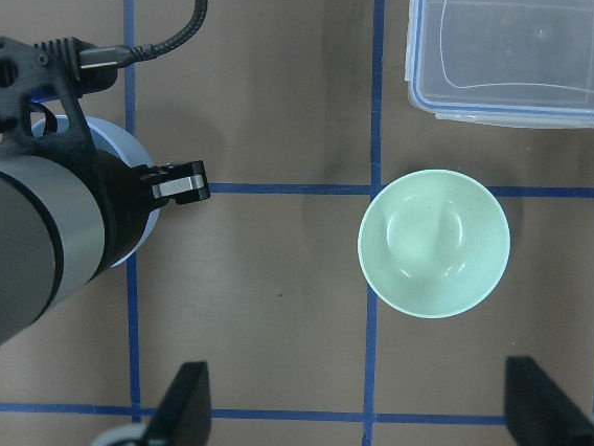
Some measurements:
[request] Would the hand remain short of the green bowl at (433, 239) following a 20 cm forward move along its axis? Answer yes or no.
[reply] Yes.
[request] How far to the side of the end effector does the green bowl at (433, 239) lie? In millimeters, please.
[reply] 100 mm to the right.
